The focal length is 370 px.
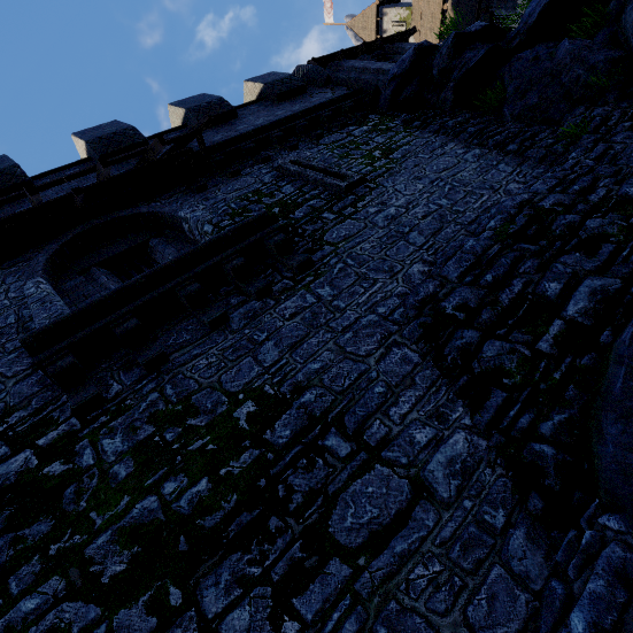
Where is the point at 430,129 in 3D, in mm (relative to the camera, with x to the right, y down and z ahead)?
(3179, -5184, 10384)

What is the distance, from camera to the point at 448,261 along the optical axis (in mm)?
5858

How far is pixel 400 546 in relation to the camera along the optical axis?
3.16m

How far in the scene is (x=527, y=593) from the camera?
2.82m

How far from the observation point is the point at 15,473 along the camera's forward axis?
4.13 m

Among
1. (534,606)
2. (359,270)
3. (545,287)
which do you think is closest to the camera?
(534,606)

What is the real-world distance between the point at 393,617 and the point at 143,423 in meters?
3.33

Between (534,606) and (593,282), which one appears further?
(593,282)

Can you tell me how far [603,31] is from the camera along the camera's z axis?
999 cm

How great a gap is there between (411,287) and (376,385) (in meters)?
1.94

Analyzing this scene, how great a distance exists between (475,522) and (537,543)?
51 centimetres

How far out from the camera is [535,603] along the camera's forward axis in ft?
9.08

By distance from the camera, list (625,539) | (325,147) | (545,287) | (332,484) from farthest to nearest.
1. (325,147)
2. (545,287)
3. (332,484)
4. (625,539)

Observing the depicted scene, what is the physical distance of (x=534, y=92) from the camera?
390 inches

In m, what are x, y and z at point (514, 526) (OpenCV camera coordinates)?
(1.77, 1.89, 3.17)

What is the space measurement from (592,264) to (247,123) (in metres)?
10.1

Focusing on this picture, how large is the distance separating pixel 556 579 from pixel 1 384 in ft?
22.3

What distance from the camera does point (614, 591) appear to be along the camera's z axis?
7.62ft

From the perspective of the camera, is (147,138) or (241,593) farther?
(147,138)

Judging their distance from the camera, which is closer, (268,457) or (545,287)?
(268,457)

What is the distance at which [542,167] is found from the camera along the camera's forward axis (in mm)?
8141

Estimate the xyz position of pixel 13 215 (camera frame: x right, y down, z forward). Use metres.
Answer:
(-5.54, -1.83, 6.94)

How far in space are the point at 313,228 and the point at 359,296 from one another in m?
2.29
